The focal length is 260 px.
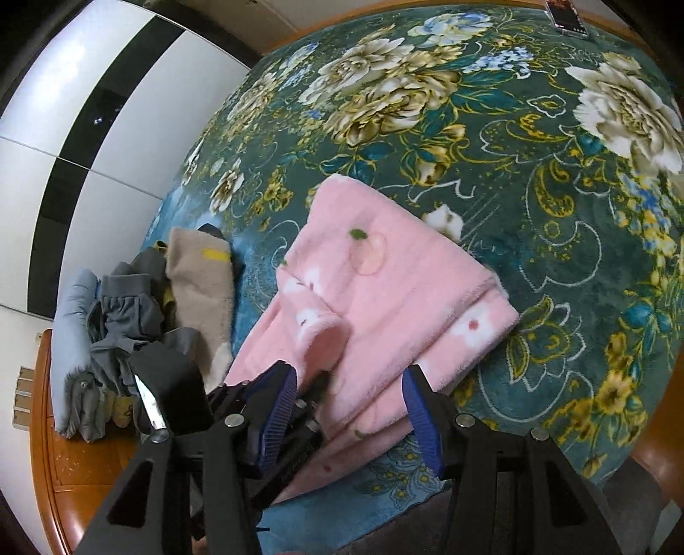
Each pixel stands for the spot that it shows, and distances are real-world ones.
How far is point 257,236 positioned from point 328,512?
1.429 feet

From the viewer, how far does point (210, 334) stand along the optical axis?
0.408 m

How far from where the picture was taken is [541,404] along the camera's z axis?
16.2cm

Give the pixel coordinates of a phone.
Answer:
(566, 15)

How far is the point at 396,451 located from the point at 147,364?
0.225m

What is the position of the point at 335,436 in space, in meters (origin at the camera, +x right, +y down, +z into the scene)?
(-0.011, 0.125, 0.218)

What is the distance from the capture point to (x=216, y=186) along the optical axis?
2.015 feet

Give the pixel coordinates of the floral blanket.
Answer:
(555,141)

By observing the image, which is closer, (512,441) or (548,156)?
(512,441)

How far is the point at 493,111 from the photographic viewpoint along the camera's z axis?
22.1 centimetres

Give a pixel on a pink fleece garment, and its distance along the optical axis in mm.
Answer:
(384,290), 216 mm

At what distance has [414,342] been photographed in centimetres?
19.2

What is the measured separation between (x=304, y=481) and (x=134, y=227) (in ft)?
5.714

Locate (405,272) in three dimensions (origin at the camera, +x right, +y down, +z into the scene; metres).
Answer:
(0.047, -0.023, 0.208)

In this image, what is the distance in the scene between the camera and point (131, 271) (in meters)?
0.363

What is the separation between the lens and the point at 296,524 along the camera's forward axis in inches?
10.47

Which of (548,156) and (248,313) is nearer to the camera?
(548,156)

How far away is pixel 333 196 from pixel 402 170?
0.099 metres

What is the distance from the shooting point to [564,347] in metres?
0.160

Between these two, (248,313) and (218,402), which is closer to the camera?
(218,402)
